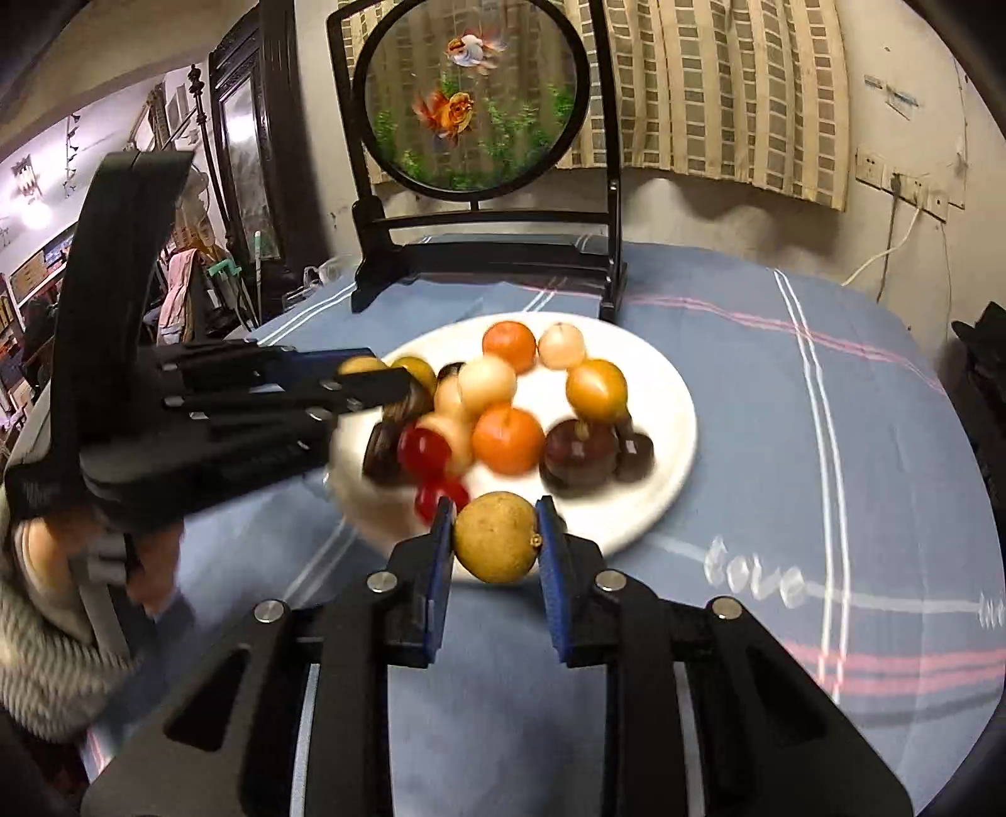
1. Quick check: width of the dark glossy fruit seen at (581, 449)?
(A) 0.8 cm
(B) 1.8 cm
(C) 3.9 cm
C
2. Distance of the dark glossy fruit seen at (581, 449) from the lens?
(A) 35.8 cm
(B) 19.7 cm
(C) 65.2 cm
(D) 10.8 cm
B
